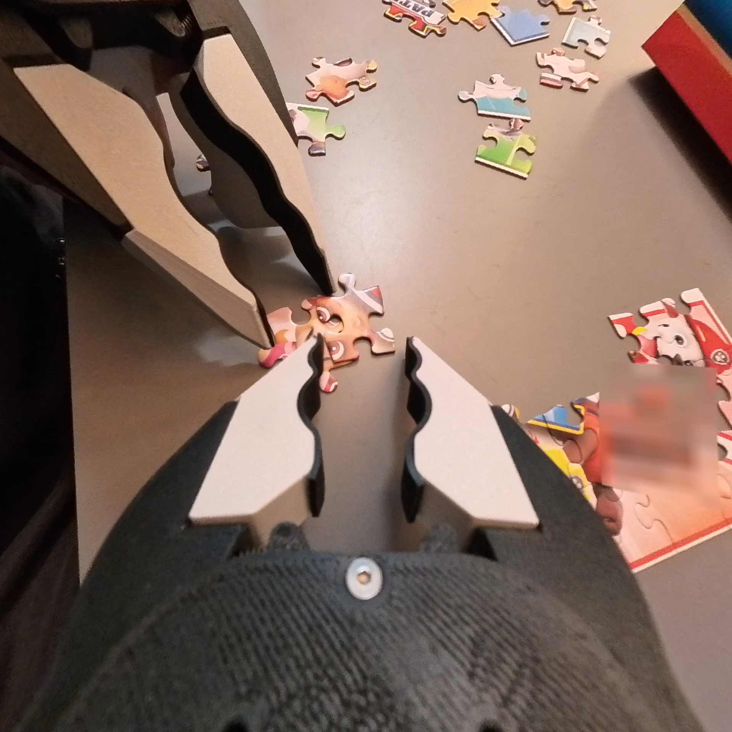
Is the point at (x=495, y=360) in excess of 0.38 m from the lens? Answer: no
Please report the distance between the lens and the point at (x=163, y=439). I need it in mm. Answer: 139 mm
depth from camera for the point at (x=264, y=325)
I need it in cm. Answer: 13.3 cm
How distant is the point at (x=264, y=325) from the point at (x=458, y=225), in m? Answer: 0.133 m
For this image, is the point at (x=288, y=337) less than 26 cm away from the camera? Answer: yes
